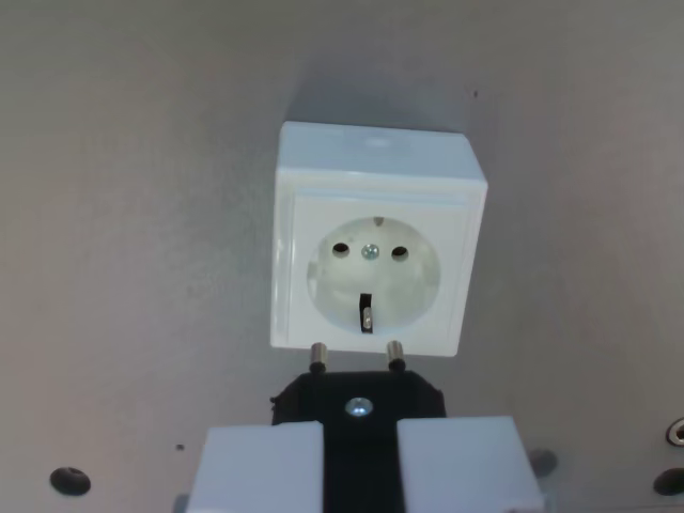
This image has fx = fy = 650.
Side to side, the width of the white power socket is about 5.8 cm.
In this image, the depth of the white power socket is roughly 20.0 cm.
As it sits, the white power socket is 5.1 cm tall.
